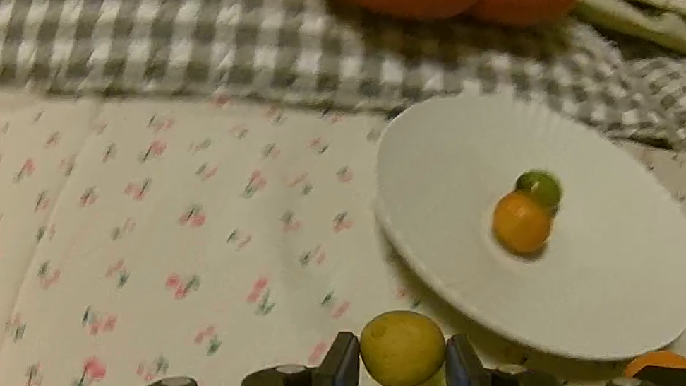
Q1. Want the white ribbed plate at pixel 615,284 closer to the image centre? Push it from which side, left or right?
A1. Right.

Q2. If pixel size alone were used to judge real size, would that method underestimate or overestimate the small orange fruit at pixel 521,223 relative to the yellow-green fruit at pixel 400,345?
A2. Underestimate.

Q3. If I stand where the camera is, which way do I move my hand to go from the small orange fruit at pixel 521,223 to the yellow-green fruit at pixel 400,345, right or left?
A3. Left.

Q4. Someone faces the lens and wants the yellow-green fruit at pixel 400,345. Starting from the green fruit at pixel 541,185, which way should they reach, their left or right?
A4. Right.

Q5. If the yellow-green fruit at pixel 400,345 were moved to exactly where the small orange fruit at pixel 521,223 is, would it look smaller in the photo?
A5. Yes.

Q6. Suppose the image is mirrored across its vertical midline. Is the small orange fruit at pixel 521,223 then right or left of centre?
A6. Left.

